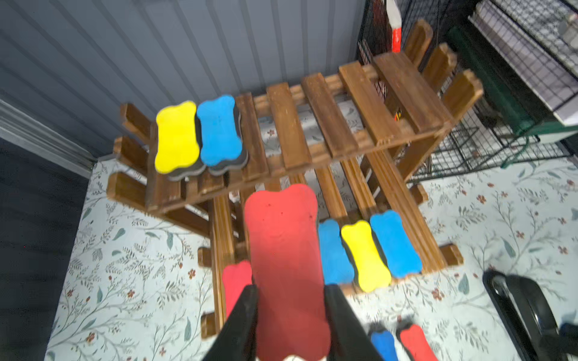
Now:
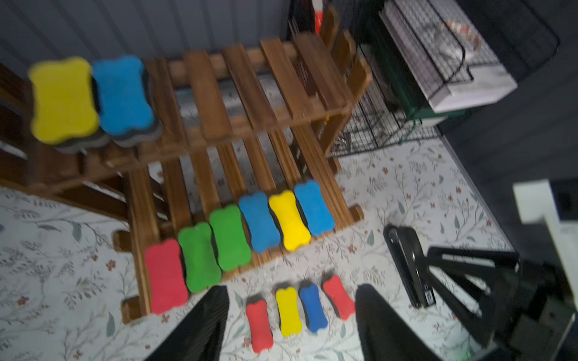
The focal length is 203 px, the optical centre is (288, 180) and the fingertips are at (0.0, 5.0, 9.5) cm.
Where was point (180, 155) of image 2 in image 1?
[260, 182]
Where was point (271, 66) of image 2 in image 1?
[350, 91]
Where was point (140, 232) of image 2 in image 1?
[218, 250]
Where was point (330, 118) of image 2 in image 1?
[416, 141]
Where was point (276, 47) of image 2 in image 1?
[356, 71]
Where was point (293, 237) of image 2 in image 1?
[369, 275]
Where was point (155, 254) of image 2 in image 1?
[230, 274]
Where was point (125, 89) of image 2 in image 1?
[221, 125]
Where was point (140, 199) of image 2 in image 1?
[220, 218]
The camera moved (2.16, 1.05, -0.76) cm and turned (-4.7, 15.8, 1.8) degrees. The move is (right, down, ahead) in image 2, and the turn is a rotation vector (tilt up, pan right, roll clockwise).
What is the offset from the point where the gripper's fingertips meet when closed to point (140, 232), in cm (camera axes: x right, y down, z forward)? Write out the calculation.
In image 1: (218, 250)
Lens distortion: small, but non-square pixels can throw off triangulation
Depth by eye ≈ 25.5 cm
Right of the camera ≈ -18.7 cm
Down from the camera ≈ 6.2 cm
From the fingertips = (right, down, depth) - fingertips = (-18.7, 6.2, 25.5) - (0.0, 5.0, 9.5) = (-18.7, 1.2, 16.0) cm
Between the fingers? no
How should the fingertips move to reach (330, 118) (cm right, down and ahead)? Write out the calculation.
In image 1: (416, 141)
Lens distortion: small
Corrected for the turn = (416, 141) rotated by (4.7, -15.8, -1.8) degrees = (348, 126)
Parallax in x = 348 - 330 = 18 px
Pixels from centre = 348 - 288 = 60 px
Depth = (focal length * move right - pixels from centre * move ahead) / parallax = (203 * 2.16 - 60 * (-0.76)) / 18 = (438.48 - (-45.6)) / 18 = 484.08 / 18 = 26.9 cm
Right of the camera ≈ 5.6 cm
Down from the camera ≈ -7.6 cm
From the fingertips = (right, down, depth) - fingertips = (5.6, -7.6, 26.9) - (0.0, 5.0, 9.5) = (5.6, -12.6, 17.4) cm
Between the fingers? no
